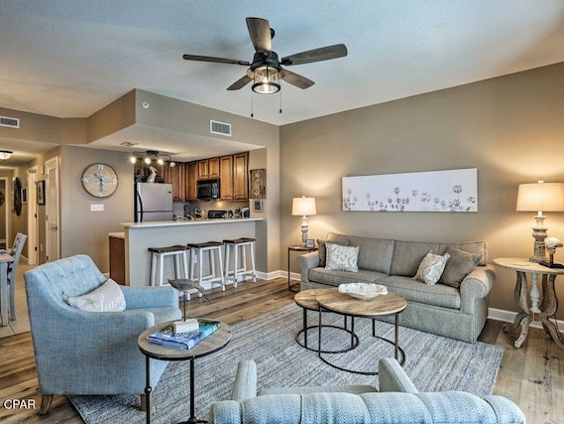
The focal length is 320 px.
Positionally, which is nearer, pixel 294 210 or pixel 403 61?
pixel 403 61

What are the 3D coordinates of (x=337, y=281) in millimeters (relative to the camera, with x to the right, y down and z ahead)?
(695, 869, 3986)

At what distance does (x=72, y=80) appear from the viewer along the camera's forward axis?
3587 mm

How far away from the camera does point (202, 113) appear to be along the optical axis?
457 cm

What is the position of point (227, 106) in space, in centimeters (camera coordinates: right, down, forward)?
(-79, -153, 463)

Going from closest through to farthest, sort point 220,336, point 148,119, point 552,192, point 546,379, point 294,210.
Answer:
point 220,336, point 546,379, point 552,192, point 148,119, point 294,210

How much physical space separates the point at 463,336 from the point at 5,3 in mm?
4650

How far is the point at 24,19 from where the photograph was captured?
2420 mm

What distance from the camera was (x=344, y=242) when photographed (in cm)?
453

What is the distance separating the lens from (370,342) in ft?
10.2

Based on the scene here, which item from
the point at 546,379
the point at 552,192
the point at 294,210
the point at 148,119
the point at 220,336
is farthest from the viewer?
the point at 294,210

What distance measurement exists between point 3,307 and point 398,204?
193 inches

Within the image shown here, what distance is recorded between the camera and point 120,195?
5.89 metres

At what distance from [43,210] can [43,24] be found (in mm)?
5034

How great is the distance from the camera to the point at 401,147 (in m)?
4.38

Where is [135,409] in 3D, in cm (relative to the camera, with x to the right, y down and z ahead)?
(-95, 127, 204)

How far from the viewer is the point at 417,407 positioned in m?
0.78

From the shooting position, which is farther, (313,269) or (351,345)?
(313,269)

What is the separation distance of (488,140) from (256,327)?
3404 mm

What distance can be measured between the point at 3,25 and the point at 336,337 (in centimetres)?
394

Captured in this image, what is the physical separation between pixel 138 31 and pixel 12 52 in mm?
1331

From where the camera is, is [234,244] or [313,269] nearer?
[313,269]

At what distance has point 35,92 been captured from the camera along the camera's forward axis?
13.0ft
